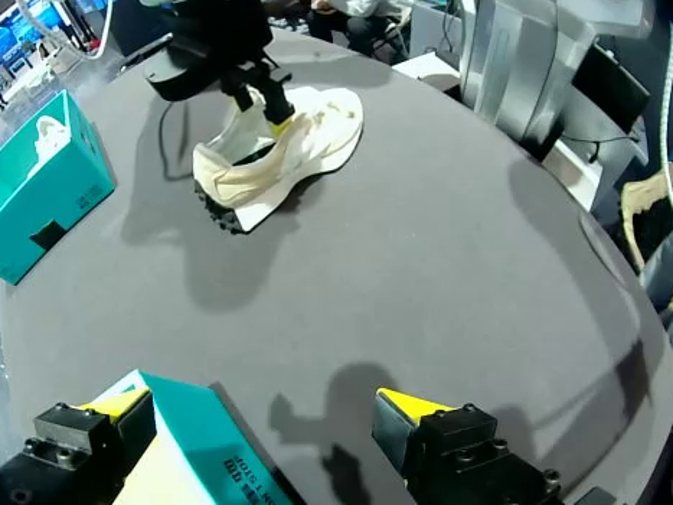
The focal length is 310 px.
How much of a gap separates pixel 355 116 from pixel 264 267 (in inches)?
10.04

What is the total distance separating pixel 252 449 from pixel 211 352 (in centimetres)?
11.7

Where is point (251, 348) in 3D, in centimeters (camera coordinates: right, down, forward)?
(-9.0, 10.3, 30.6)

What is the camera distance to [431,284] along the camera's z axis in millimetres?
343

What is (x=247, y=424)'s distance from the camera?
266mm

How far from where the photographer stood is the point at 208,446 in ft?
0.572

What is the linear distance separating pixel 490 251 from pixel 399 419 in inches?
13.21

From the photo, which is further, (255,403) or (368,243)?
(368,243)

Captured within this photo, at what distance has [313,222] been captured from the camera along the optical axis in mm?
382

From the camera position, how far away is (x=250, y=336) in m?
0.312

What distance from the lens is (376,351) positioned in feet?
1.006

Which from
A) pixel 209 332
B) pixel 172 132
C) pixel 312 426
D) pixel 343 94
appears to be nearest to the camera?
pixel 312 426

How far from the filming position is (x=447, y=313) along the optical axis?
32.6 cm

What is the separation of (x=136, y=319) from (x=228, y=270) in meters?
0.139

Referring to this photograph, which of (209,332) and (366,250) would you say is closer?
(209,332)

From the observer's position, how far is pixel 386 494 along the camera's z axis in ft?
0.765

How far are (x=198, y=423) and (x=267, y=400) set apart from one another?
0.323 feet

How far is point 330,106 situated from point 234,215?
0.662 ft

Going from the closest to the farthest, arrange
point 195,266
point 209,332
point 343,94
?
point 209,332 → point 195,266 → point 343,94

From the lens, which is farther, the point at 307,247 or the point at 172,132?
the point at 172,132

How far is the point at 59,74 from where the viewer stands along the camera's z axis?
3337 mm

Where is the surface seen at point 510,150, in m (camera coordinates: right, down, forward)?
(0.317, -0.184, 0.459)

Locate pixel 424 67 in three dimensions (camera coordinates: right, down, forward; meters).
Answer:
(0.370, -0.713, 0.991)
